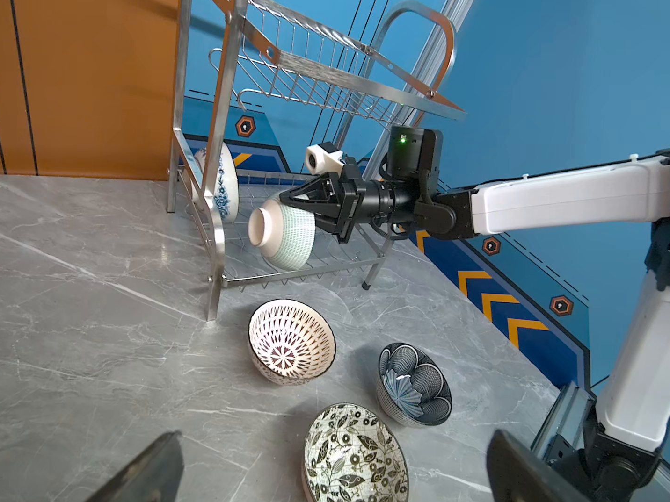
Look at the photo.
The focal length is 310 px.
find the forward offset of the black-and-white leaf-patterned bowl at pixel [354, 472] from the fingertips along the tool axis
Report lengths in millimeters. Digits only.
156
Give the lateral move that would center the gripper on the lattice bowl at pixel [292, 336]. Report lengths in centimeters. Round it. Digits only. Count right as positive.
-6
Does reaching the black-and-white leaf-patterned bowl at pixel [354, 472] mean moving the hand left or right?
right
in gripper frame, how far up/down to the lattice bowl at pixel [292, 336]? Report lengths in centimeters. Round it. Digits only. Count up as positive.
-19
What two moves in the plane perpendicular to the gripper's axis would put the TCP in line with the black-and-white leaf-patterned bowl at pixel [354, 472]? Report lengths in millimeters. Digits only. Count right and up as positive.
[19, -260]
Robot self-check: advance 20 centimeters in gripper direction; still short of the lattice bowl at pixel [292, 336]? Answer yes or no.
yes
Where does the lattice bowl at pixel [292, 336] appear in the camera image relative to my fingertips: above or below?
above
